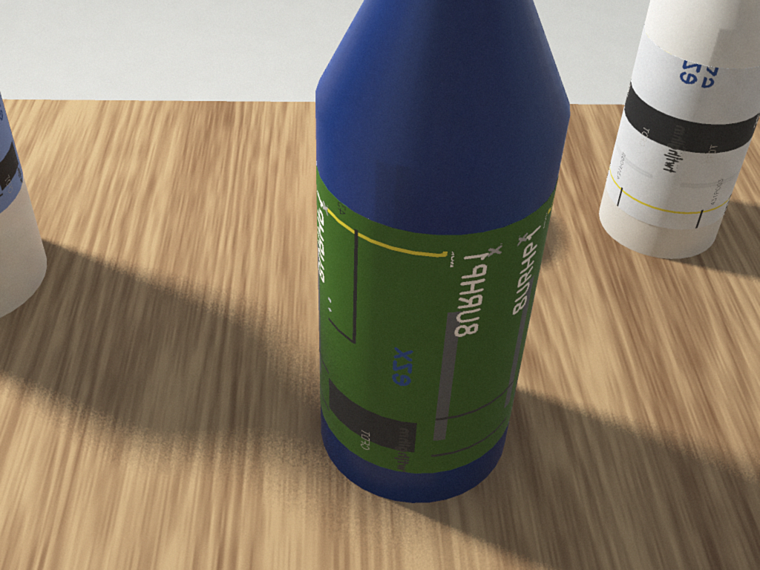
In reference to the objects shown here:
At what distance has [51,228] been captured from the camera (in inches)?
14.40

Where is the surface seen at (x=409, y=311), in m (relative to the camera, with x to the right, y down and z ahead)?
(0.007, 0.006, 0.223)

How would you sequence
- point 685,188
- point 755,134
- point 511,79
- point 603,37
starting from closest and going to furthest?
1. point 511,79
2. point 685,188
3. point 755,134
4. point 603,37

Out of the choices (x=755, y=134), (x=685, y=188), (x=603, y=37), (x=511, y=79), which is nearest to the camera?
(x=511, y=79)

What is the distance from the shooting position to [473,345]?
233 millimetres

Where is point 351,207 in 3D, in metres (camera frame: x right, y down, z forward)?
(-0.007, -0.018, 0.212)

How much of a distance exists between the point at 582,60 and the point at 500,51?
1948 millimetres

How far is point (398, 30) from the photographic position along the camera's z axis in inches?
7.48

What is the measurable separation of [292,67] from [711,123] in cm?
173.0

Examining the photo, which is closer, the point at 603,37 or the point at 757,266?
the point at 757,266

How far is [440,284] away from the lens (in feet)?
0.710

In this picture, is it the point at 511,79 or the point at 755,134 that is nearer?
the point at 511,79

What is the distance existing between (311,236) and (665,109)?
0.464 ft

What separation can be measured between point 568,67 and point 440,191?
1.913 m

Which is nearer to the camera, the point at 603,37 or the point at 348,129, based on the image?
the point at 348,129

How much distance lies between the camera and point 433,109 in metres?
0.191

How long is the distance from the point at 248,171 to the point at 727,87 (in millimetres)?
196

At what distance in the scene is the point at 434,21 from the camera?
0.187 metres

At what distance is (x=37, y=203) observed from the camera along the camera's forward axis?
1.238 feet

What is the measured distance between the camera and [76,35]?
2.045 metres

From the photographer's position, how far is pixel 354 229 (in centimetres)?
21.5

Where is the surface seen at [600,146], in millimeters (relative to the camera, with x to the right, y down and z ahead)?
(101, -63, 422)

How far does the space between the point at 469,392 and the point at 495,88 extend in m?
0.089
